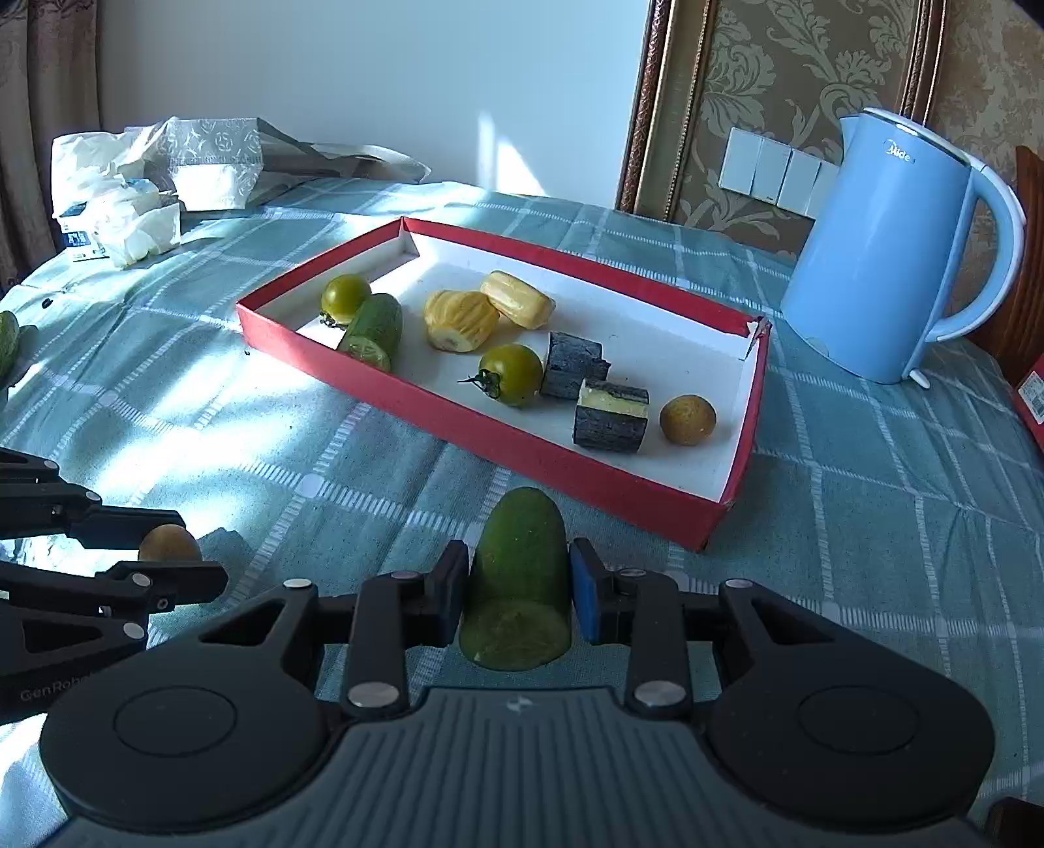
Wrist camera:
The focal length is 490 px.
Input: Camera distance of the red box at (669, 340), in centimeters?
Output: 33.7 cm
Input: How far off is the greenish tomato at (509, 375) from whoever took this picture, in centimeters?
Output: 25.5 cm
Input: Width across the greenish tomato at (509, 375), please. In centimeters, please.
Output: 3.5 cm
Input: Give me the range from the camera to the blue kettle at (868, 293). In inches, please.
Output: 12.8 in
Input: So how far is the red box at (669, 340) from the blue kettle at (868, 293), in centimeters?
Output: 19.6 cm
